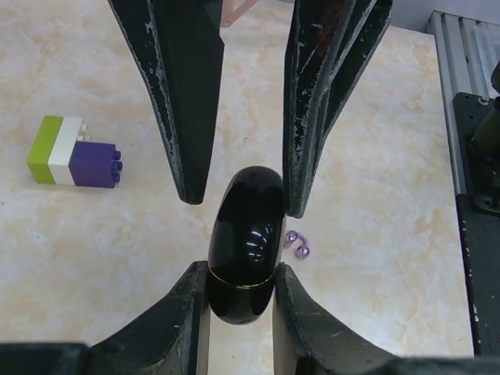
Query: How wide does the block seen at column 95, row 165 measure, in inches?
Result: 1.9
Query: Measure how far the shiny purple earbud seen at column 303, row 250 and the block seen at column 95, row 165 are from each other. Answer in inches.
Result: 8.5
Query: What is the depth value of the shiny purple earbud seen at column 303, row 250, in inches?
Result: 15.2
